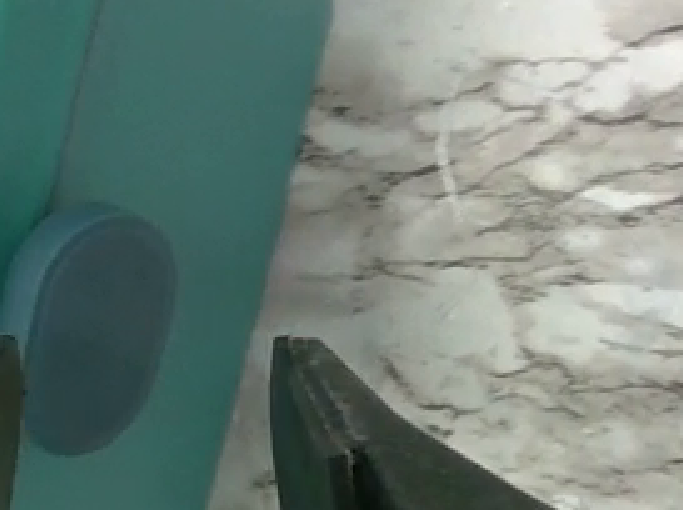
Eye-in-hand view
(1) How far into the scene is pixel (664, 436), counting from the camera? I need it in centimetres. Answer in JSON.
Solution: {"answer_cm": 26.7}
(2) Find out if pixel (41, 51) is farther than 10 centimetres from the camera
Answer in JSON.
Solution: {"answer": true}
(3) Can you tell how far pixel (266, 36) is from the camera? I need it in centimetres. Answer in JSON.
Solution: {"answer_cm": 25.2}
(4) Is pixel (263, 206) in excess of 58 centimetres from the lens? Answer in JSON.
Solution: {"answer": false}
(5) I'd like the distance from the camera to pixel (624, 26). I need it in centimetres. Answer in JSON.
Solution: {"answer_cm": 26.9}
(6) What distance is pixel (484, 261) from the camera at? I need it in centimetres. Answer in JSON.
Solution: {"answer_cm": 28.2}
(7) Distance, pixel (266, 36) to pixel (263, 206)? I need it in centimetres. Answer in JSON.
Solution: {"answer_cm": 5.1}
